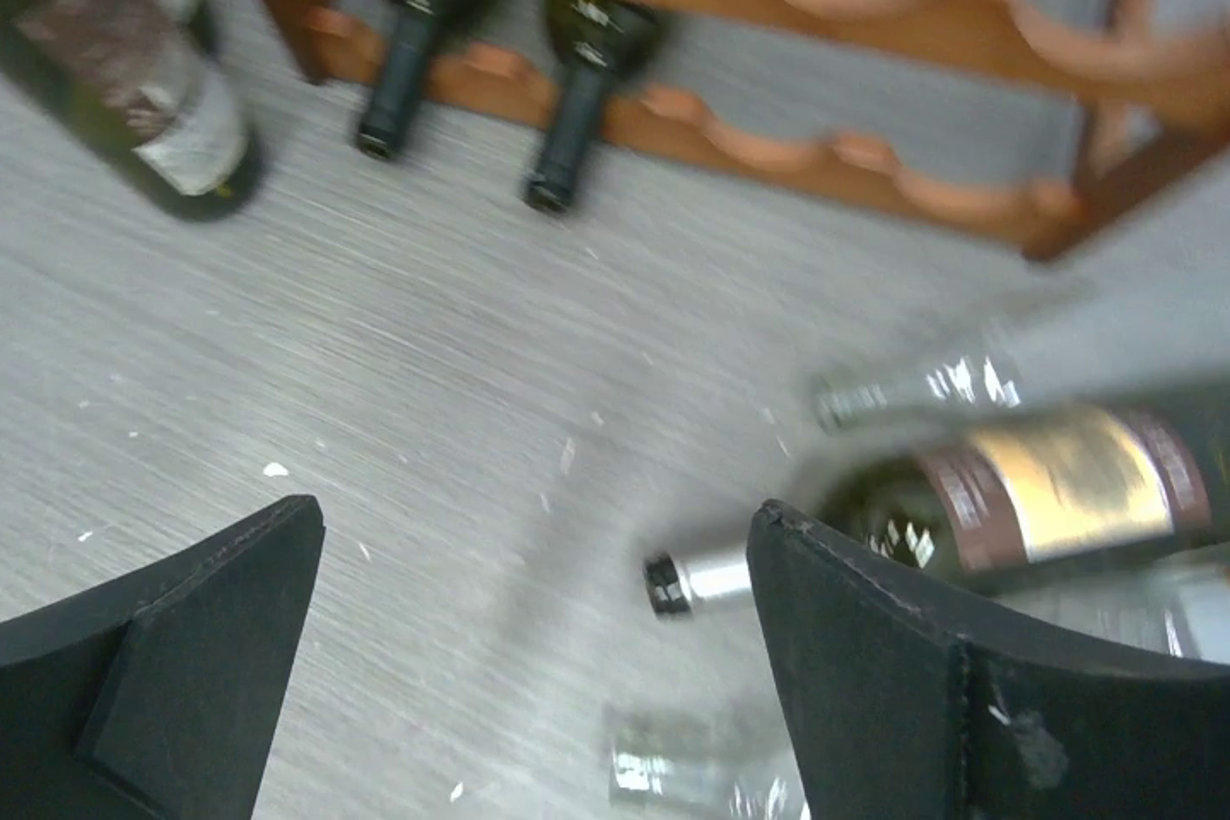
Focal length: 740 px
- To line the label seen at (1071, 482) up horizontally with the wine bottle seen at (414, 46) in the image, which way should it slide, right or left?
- left
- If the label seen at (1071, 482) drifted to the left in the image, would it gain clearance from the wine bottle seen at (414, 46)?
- no
